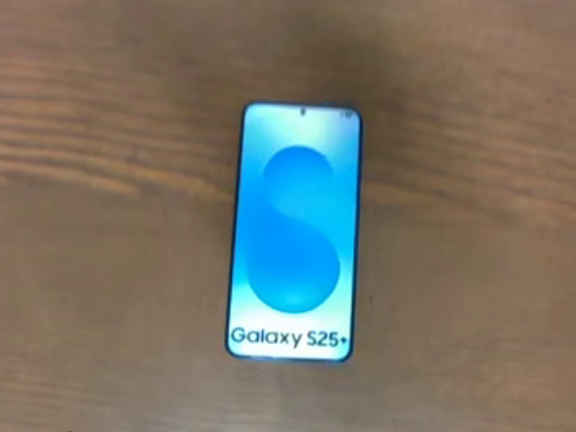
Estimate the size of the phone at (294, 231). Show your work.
Physical span ~ 15.7 cm
Edges: (288, 359), (301, 104)
Span in the image = sqrt((301 - 288)**2 + (359 - 104)**2) = 255 px
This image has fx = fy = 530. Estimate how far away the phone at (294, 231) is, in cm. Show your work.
Distance = focal length * physical span / span in the image = 530 * 15.7 / 255 = 32.6 cm
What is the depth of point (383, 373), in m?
0.323
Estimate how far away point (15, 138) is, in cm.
32.6
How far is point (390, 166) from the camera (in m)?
0.337
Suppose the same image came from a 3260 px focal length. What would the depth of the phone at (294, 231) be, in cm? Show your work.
Distance = focal length * physical span / span in the image = 3260 * 15.7 / 255 = 200.7 cm
